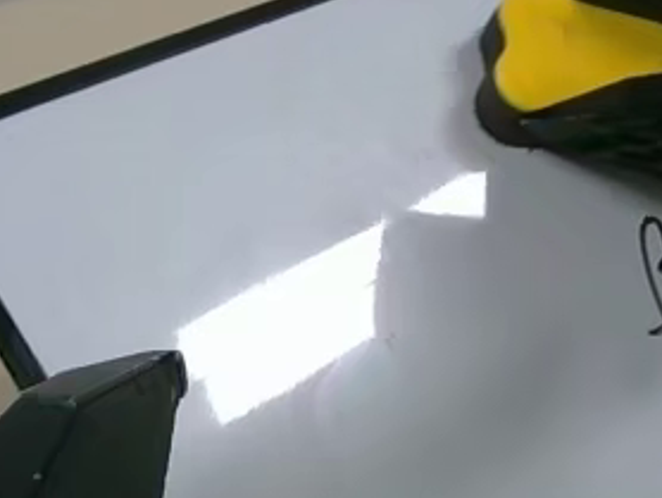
Measure the point at (225, 320) to the eraser at (610, 51), straight line. 112 mm
Would you say the point at (122, 468) sits under 60 mm away from the camera? Write 1 for yes and 0 for no. 0
How far off is the point at (563, 58) from whoever took this picture? 220 mm
Where along the depth axis is the eraser at (610, 51), counting from the camera? 222 mm
